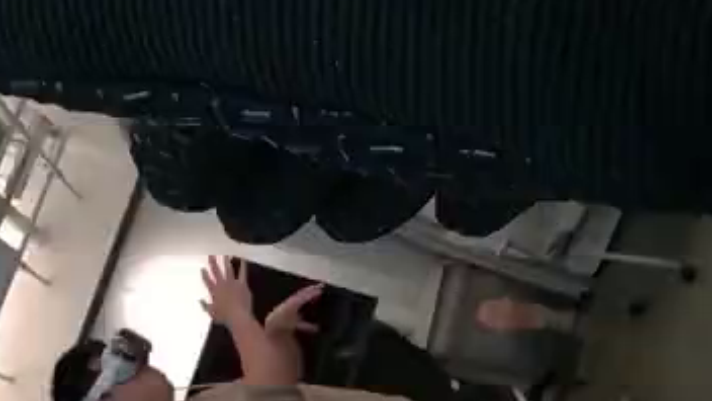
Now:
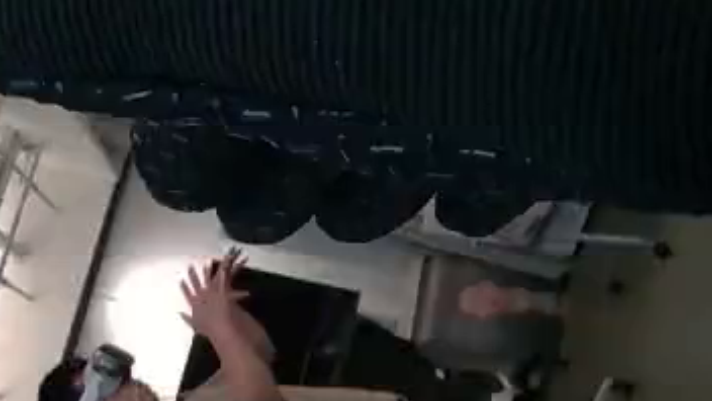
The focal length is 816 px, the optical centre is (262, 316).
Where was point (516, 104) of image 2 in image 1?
on the gripper
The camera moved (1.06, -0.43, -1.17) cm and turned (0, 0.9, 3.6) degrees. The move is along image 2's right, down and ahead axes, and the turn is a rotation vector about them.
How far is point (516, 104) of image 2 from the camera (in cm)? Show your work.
In image 1: it moves with the camera, so can't triangulate
Estimated depth ~ 6.4 cm
